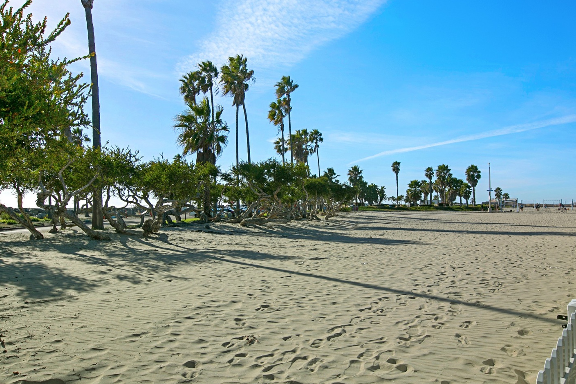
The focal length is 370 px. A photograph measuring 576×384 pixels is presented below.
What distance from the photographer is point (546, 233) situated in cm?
2186

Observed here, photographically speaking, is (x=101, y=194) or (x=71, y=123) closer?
(x=71, y=123)

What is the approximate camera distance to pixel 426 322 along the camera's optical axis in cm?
555

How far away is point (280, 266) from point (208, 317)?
520cm

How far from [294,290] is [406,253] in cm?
734

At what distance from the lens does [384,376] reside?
3.82m

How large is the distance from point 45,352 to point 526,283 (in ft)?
29.5

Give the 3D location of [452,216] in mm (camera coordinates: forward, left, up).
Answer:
(53715, -24622, -3629)

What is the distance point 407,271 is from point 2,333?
8596 millimetres

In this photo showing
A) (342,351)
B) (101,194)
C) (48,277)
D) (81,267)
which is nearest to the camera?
(342,351)

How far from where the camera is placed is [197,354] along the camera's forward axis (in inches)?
173

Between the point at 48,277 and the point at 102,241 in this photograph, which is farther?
the point at 102,241

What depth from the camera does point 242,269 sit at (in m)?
10.4

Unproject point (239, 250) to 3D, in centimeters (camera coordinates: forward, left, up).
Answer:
(1501, 195, -238)

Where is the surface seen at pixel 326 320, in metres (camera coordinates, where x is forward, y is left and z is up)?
(5.74, -0.62, -2.03)

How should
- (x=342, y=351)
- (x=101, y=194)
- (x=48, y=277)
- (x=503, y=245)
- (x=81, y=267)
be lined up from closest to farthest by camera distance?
(x=342, y=351) < (x=48, y=277) < (x=81, y=267) < (x=503, y=245) < (x=101, y=194)

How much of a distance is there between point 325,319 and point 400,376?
203 centimetres

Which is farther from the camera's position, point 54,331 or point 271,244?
point 271,244

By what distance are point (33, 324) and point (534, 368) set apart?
6.48 metres

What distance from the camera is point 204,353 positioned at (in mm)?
4442

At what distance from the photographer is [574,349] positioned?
2.65 meters

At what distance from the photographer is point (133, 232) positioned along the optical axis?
19.6 meters

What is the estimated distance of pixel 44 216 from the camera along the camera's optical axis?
38.7 metres
